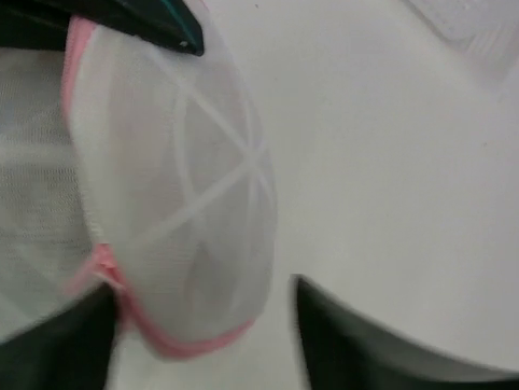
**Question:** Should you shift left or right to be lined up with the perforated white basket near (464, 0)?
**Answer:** Confirmed: right.

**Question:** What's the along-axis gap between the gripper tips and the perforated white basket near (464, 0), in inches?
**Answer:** 13.7 in ahead.

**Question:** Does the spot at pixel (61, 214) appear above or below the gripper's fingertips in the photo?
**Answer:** The spot at pixel (61, 214) appears above the gripper's fingertips in the photo.

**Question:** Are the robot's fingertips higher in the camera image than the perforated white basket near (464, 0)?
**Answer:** No.

